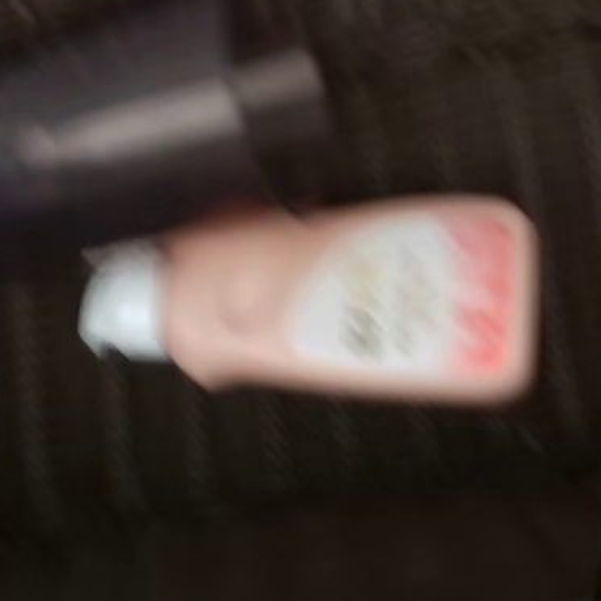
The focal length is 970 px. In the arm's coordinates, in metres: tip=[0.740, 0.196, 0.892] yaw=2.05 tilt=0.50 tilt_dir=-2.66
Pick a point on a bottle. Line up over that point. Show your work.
Bottle: pixel (395, 299)
Where the gripper would land: (279, 426)
Gap right in the picture: about 0.028 m
Gap up in the picture: about 0.033 m
Picture right, in the arm's axes = (cos(yaw), sin(yaw)) = (cos(2.05), sin(2.05)) = (-0.461, 0.887)
Picture up, in the arm's axes = (-sin(yaw), cos(yaw)) = (-0.887, -0.461)
Move = gap right * picture right + gap up * picture up = 0.028 * (-0.461, 0.887) + 0.033 * (-0.887, -0.461) = (-0.042, 0.010) m
Target = tip + move = (0.740, 0.196) + (-0.042, 0.010) = (0.698, 0.206) m
Distance to move = sqrt((-0.042)^2 + 0.010^2) = 0.043 m
Lined up already (within 0.02 m)? 0.043 >= 0.02, so no
